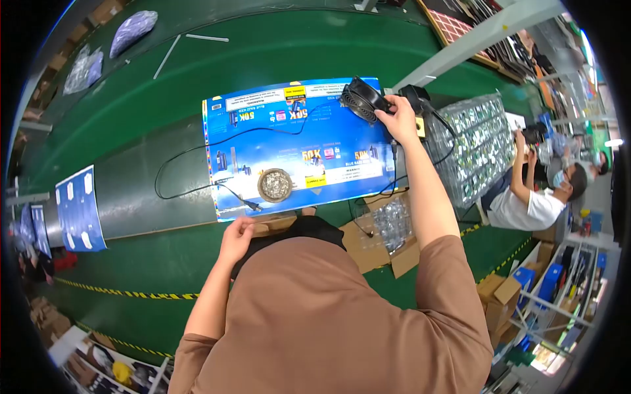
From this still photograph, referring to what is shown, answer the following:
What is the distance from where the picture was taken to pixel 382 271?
135.8 centimetres

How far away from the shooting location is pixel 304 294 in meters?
0.267

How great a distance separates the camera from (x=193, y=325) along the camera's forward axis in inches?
11.10

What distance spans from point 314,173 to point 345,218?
73.5cm

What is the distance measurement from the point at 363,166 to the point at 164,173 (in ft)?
2.039

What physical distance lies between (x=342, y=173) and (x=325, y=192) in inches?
2.93

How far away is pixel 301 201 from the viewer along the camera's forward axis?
57.0cm

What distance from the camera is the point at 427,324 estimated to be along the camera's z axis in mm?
179

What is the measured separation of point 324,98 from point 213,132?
0.341m

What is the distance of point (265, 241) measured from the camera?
0.464m

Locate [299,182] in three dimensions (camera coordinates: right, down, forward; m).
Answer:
(-0.048, -0.038, 0.569)

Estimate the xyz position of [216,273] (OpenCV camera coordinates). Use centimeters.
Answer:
(-20.9, 16.1, 36.2)

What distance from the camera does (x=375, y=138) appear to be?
1.953 ft

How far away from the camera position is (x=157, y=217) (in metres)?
0.520

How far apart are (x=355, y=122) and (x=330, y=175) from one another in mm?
181

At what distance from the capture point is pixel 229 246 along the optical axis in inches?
15.98

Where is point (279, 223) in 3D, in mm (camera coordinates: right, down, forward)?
(-199, 143, 1062)

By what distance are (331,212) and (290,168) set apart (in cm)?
71.0
